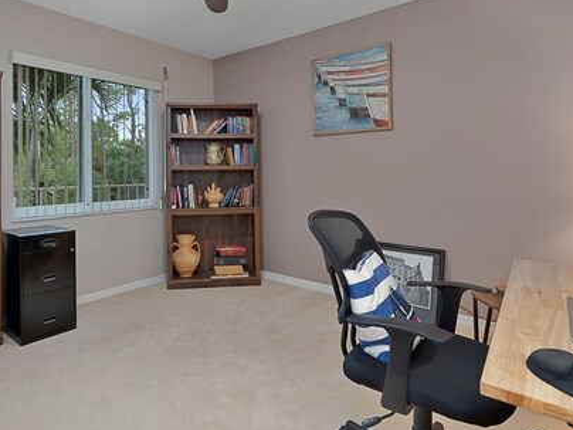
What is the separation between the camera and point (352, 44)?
3.52 metres

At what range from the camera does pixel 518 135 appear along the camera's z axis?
294 cm

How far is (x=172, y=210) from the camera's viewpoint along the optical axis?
383cm

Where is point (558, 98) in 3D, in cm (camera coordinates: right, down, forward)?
(172, -77, 280)

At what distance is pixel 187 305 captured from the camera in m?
3.37

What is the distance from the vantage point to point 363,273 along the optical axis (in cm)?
154

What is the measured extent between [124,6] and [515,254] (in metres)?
3.46

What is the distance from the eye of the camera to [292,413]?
6.59 ft

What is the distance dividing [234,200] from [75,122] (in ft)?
5.71

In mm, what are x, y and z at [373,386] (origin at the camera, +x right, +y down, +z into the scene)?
(273, 561, 1422)

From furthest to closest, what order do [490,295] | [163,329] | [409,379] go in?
[163,329] > [490,295] > [409,379]

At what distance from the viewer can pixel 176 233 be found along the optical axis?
4.10 metres

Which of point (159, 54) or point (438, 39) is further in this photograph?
point (159, 54)

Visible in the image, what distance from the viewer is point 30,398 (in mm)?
1928

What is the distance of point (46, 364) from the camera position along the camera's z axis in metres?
2.27

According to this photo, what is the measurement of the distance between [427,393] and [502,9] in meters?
2.73

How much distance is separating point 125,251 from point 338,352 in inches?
85.8

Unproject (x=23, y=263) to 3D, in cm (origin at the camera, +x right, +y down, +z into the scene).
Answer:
(-180, 33, 248)

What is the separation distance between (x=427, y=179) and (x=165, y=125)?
2.51 meters

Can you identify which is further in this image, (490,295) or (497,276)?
(497,276)

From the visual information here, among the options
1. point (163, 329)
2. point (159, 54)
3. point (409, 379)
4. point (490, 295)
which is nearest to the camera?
point (409, 379)

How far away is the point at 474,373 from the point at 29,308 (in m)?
2.59
